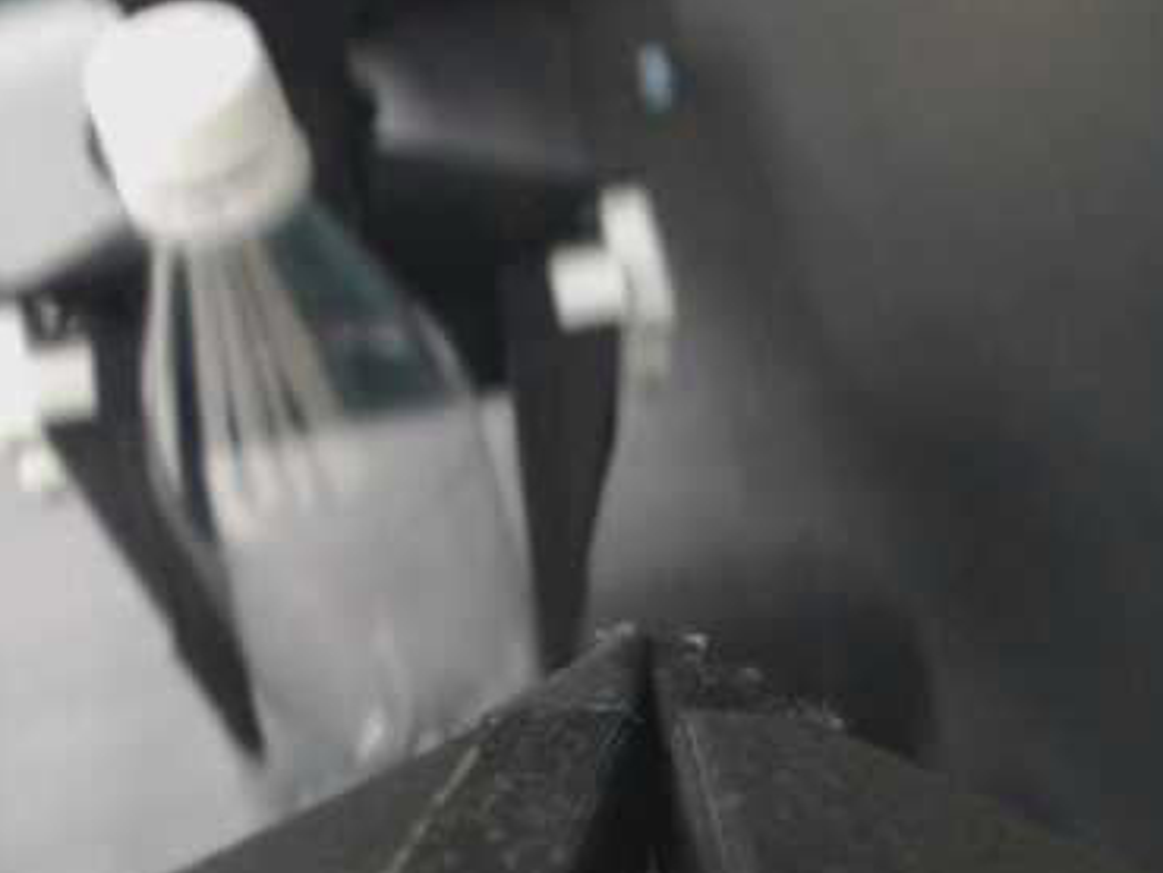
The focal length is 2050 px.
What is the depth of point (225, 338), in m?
0.371
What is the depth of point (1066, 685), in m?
0.487
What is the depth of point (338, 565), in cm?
41.1
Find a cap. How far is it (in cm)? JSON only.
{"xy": [209, 152], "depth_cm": 34.1}
